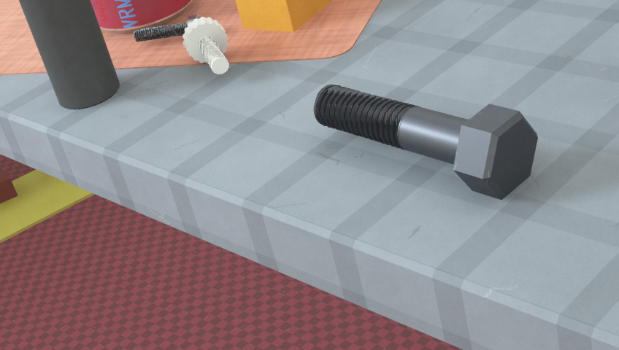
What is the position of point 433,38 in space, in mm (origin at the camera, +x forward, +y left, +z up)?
(443, -52, 58)

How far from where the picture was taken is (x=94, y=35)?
450 millimetres

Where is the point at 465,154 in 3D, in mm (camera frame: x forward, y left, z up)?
(327, -49, 6)

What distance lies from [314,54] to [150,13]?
102mm

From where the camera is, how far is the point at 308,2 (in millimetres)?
485

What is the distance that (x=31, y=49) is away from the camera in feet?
1.75

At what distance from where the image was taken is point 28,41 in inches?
21.41

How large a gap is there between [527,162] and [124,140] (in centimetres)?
17.1

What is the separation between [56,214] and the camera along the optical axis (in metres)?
2.17

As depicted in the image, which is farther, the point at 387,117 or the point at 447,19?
the point at 447,19

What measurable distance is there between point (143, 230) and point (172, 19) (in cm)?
155.0

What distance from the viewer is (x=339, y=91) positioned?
1.233 feet

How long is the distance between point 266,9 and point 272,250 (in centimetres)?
15.2

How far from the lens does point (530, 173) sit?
1.105ft

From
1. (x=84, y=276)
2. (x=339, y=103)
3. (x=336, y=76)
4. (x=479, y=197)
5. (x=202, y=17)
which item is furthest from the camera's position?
(x=84, y=276)

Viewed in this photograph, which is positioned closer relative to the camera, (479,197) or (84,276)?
(479,197)

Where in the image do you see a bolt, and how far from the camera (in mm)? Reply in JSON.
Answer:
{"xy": [469, 145], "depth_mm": 325}

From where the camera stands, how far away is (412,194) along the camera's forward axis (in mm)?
346
